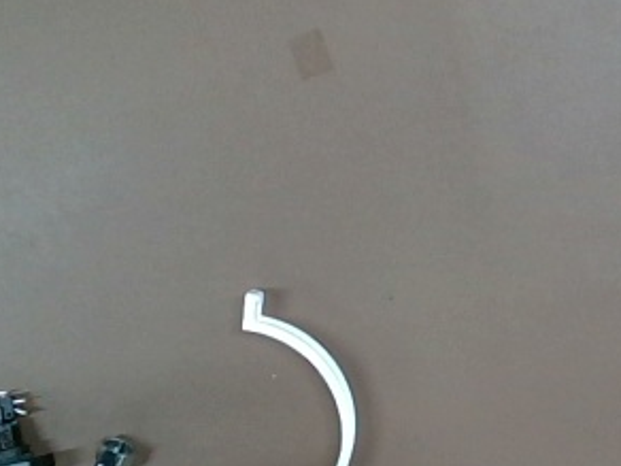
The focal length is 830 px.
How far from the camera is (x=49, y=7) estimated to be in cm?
59.1

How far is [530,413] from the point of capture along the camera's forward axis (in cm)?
55.9

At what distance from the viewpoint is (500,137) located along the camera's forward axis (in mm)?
551

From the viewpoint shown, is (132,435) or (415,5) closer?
(415,5)

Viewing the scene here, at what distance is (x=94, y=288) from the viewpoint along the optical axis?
0.599m

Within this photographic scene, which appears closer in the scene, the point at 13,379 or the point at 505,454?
the point at 505,454

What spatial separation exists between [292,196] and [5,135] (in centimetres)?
20.0

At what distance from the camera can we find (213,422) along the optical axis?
59.2 centimetres

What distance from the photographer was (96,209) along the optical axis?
1.954ft

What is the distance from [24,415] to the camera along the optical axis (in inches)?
24.08

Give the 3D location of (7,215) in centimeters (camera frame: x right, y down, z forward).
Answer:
(-20.5, -1.1, 60.5)

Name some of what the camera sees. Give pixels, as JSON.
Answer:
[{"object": "white half-ring", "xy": [345, 422]}]

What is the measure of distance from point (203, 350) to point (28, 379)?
0.126 meters

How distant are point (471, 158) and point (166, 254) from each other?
0.219m

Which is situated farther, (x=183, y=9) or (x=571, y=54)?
(x=183, y=9)

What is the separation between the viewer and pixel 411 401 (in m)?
0.571

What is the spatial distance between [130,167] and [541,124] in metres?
0.281

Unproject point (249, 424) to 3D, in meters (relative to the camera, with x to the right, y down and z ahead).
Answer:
(-0.041, 0.136, 0.589)
